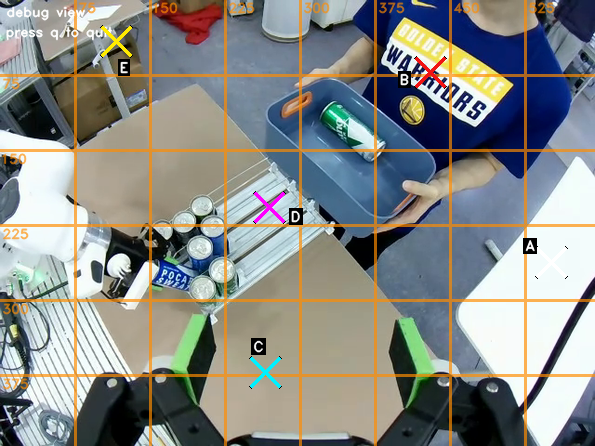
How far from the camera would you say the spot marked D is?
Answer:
I'd estimate 86.6 cm.
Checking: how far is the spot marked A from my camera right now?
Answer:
The camera is 64.4 cm from the spot marked A.
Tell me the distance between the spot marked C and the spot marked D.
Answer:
roughly 40.8 cm
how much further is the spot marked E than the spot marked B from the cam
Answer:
About 164.6 cm further away.
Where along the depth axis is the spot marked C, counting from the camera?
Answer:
About 70.5 cm from the camera.
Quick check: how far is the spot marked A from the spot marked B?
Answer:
It's about 53.3 cm.
